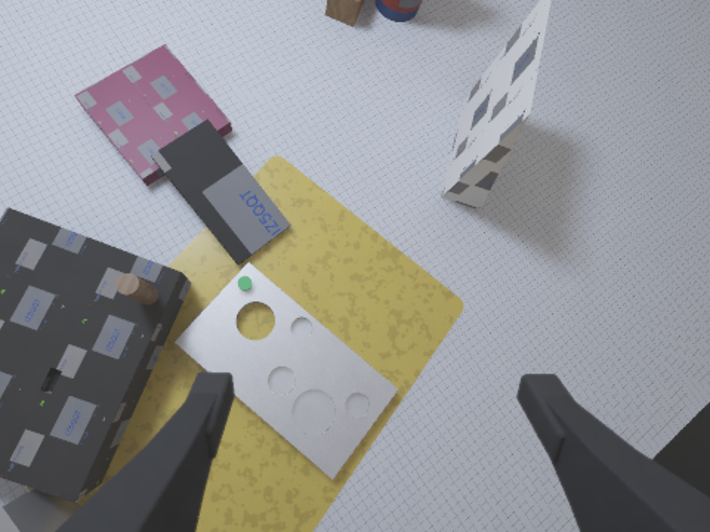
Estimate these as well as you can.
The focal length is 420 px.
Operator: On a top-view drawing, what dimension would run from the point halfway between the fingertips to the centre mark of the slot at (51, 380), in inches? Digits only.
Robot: 7.5
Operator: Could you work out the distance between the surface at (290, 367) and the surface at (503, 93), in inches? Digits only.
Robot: 12.3
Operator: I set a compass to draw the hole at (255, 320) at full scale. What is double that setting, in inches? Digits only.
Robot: 1.4
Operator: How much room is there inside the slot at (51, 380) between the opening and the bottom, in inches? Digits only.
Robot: 0.3
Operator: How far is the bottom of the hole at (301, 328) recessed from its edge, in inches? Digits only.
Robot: 0.2
